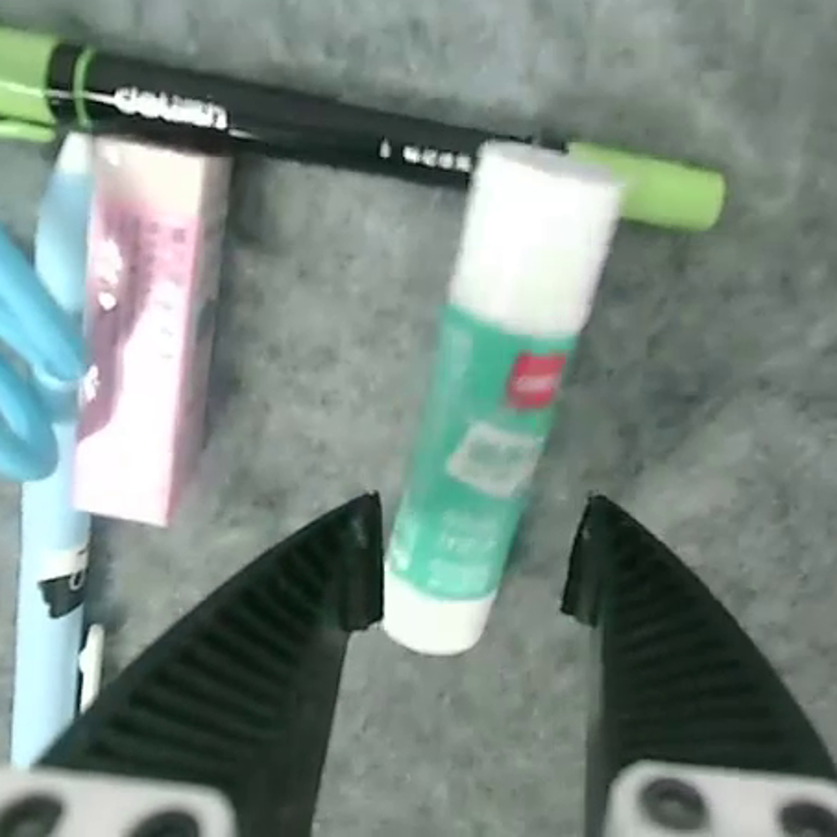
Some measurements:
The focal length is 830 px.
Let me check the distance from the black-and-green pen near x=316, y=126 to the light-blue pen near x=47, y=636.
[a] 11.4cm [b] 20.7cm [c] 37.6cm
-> a
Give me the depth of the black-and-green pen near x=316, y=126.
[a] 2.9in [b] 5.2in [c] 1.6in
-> b
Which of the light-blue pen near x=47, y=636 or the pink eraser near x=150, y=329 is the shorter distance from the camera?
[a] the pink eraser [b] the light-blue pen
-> a
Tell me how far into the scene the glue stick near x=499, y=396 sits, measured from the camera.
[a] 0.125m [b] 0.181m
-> a
